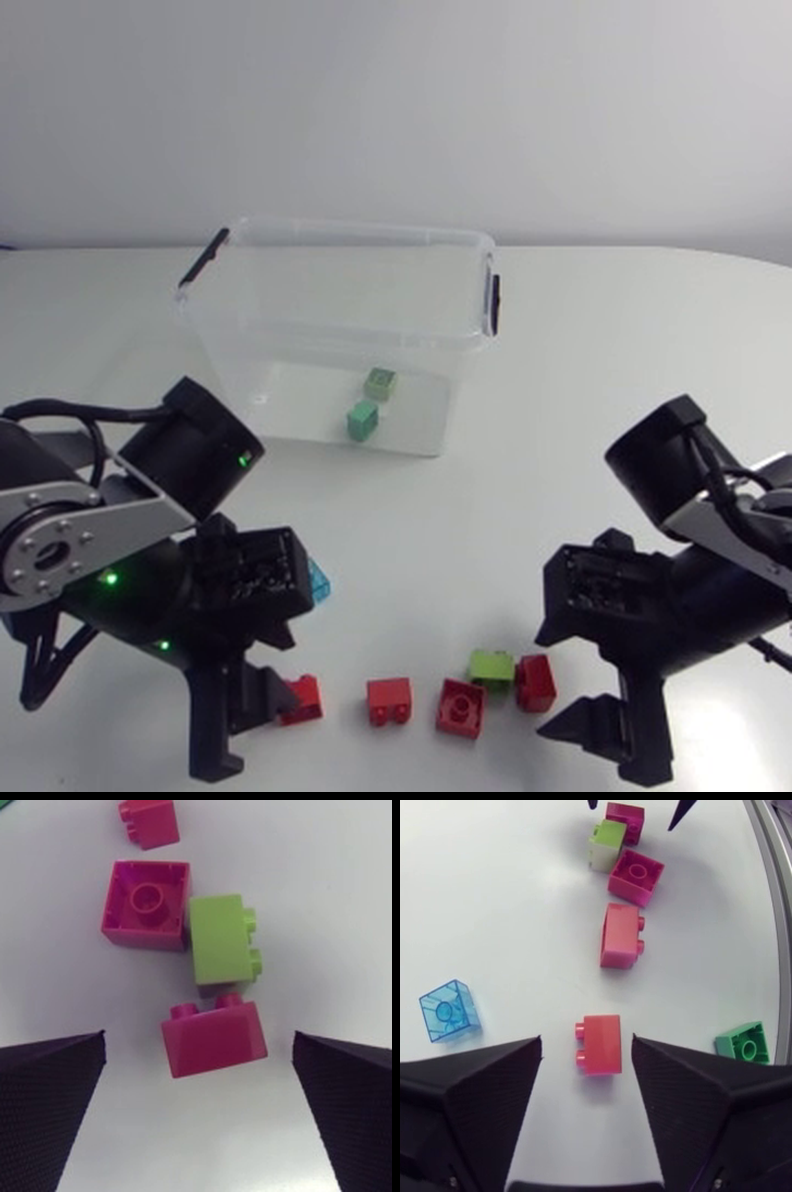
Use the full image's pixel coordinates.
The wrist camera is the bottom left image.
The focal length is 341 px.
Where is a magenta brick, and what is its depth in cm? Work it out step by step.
Position in the image: (213, 1034)
Endpoints: (165, 1045), (259, 1021)
Span in pixels = sqrt((259 - 165)^2 + (1045 - 1021)^2) = 97 px
Real span: about 3.2 cm
Depth = focal length * real span / span in pixels = 341 * 3.2 / 97 = 11.2 cm
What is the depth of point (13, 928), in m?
0.15
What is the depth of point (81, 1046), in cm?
8.9
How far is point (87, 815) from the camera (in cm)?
17.1
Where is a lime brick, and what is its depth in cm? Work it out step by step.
Position in the image: (224, 938)
Endpoints: (220, 894), (228, 982)
Span in pixels = sqrt((228 - 220)^2 + (982 - 894)^2) = 88 px
Real span: about 3.2 cm
Depth = focal length * real span / span in pixels = 341 * 3.2 / 88 = 12.4 cm
